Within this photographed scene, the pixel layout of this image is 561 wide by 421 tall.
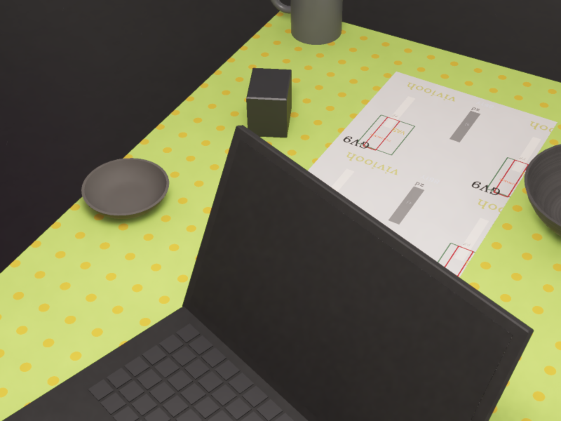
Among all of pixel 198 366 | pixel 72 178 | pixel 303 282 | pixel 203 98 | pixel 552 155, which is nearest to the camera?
pixel 303 282

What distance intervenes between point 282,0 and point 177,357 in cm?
247.1

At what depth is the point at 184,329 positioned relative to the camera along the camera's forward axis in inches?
34.00

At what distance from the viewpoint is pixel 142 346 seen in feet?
2.79

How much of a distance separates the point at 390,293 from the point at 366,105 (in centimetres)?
46.5

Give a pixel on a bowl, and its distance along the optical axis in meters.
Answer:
[125, 188], 1.023 meters

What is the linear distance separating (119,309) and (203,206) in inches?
6.35

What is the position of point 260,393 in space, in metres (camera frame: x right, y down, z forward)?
(-0.017, 0.158, 0.810)

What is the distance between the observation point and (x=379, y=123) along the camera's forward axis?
43.67 inches

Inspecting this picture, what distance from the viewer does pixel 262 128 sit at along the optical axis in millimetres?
1083

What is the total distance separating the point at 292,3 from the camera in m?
1.22

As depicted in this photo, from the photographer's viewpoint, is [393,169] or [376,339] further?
[393,169]

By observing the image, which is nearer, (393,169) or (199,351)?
(199,351)

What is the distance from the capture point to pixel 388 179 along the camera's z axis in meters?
1.03

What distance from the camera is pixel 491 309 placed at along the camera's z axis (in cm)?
65.2

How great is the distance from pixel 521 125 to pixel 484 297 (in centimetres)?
49.2

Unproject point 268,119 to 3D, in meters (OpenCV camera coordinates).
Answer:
(-0.013, -0.104, 1.074)

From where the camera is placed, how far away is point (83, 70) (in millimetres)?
2870
